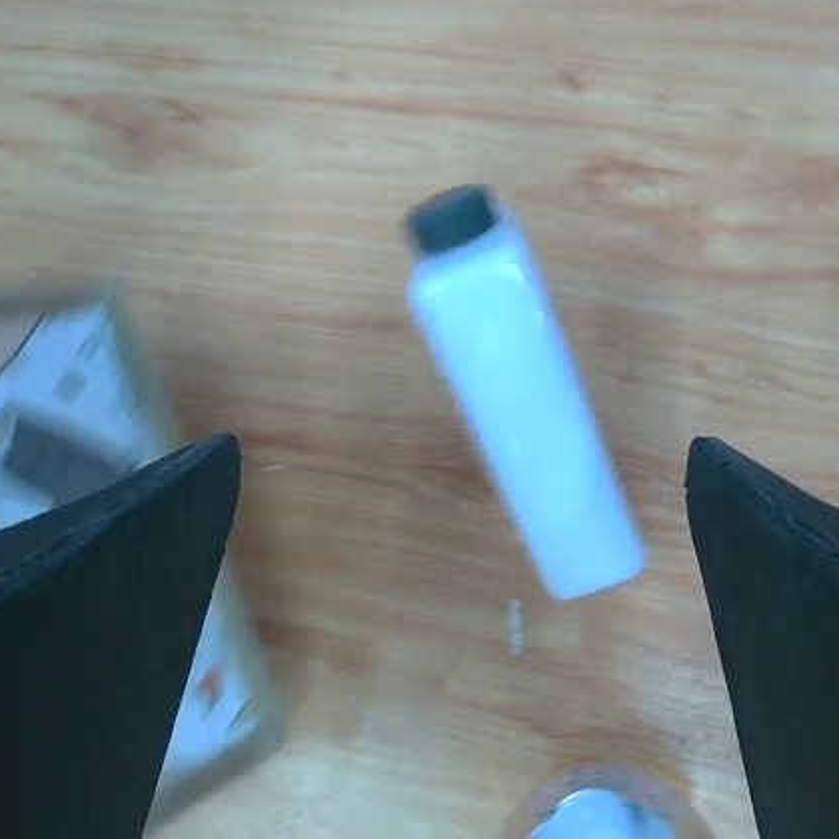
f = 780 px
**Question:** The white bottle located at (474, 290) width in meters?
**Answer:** 0.048

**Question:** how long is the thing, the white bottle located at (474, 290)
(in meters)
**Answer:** 0.180

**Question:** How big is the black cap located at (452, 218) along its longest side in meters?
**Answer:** 0.034

